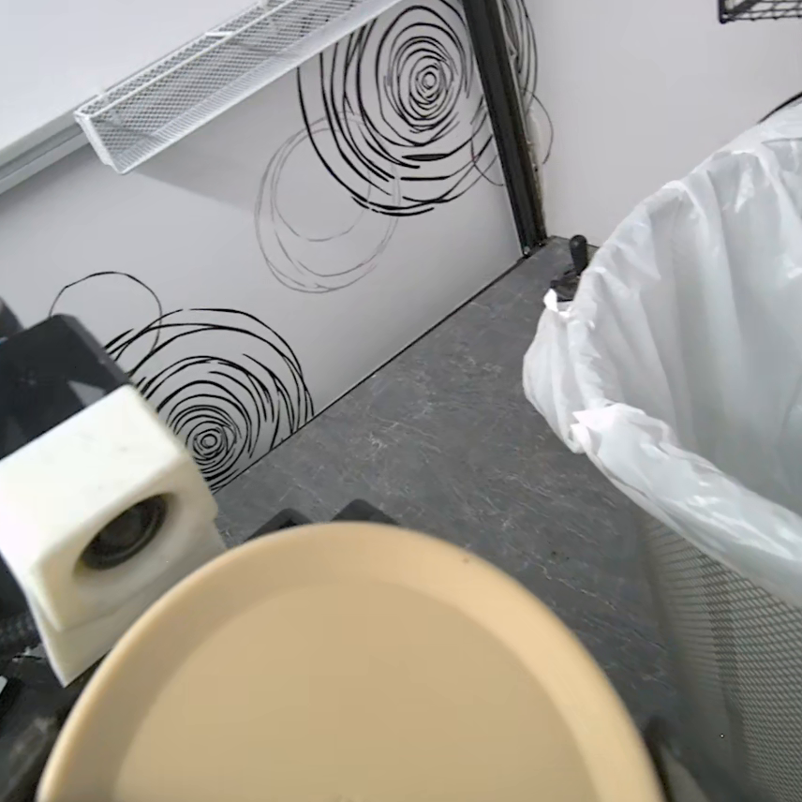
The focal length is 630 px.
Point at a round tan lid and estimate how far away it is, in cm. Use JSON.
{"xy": [352, 765], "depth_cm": 8.4}
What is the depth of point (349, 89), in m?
0.741
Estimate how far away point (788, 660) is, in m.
0.211
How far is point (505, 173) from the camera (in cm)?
88.4
